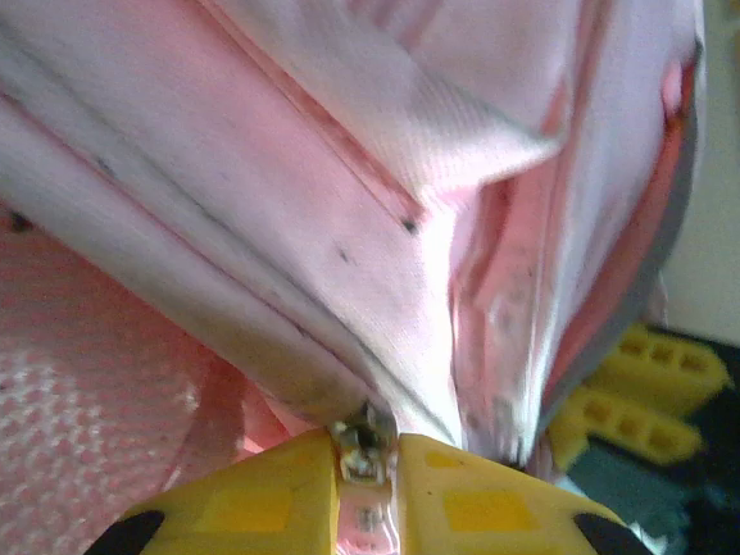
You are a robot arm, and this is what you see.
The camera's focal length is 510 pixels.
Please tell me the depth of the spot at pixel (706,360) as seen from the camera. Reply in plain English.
8.1 in from the camera.

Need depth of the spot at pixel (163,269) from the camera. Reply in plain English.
Its depth is about 2.9 in.

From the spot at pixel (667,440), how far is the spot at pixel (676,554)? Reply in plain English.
Approximately 2.1 in.

